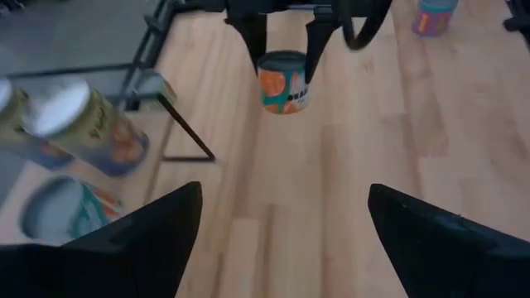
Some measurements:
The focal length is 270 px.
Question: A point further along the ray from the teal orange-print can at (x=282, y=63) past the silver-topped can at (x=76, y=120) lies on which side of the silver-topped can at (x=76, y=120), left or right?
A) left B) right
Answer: A) left

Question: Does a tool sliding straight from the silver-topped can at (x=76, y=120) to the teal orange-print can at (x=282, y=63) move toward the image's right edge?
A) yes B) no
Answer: A) yes

